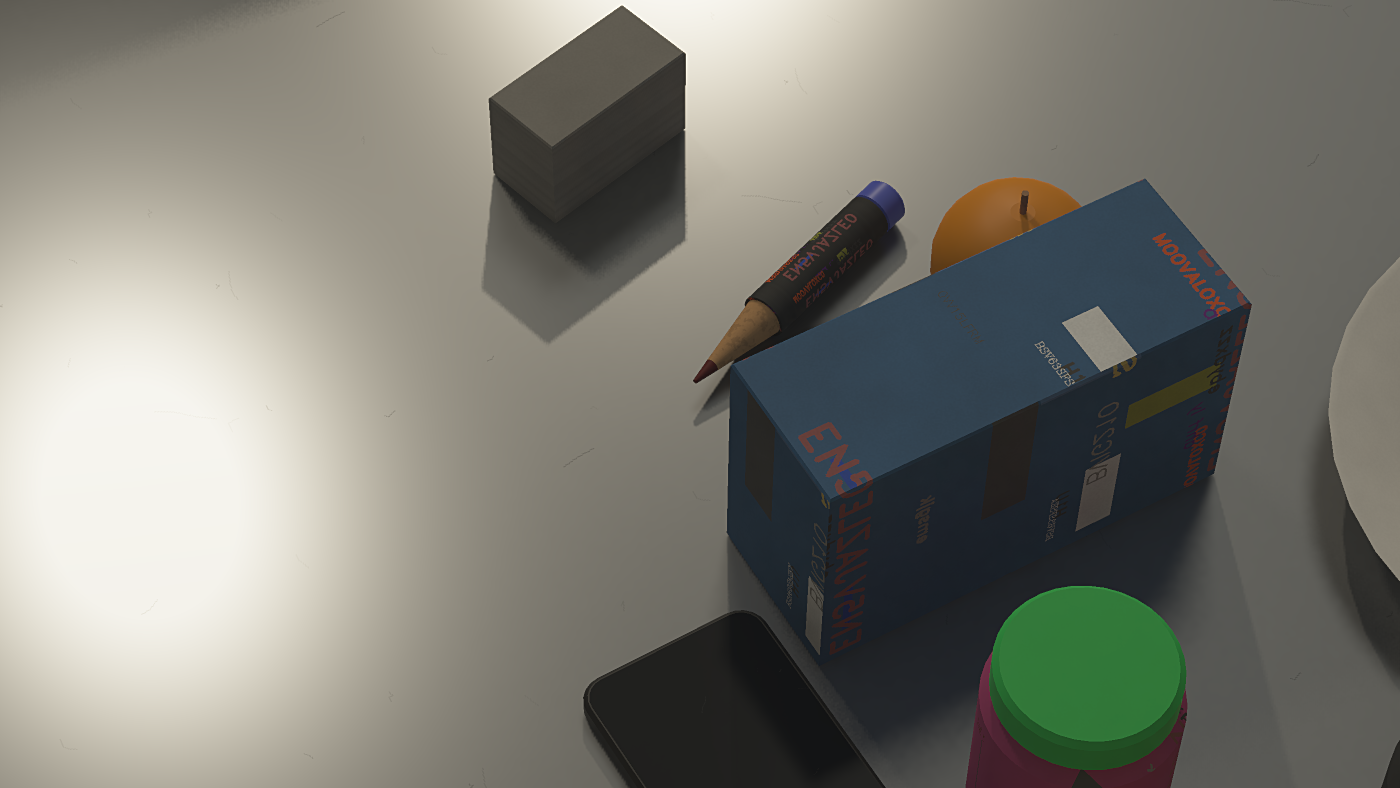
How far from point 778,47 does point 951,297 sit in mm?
225

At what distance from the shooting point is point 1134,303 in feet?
3.534

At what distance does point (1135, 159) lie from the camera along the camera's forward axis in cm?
124.0

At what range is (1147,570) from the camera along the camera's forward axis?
113.1 centimetres

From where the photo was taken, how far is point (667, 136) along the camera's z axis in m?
1.241

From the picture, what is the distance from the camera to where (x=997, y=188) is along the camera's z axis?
1163mm

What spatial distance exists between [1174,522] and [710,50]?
26.9 centimetres

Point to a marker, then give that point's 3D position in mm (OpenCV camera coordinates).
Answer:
[809, 272], at (39, -43, 1186)

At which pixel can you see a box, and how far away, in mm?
[981, 418], 1049 mm

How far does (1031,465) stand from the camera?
3.546ft

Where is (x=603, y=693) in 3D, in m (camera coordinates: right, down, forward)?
(-0.032, 0.098, 1.091)

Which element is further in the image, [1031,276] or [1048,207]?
[1048,207]

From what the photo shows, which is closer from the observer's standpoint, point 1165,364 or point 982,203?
point 1165,364

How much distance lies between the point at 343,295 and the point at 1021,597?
0.269m

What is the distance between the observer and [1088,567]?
113.1 cm

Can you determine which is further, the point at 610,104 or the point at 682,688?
the point at 610,104

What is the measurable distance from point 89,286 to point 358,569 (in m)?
0.160

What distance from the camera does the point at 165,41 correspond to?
4.176 ft

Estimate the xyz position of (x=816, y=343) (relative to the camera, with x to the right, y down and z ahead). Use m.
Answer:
(0.037, -0.016, 1.067)
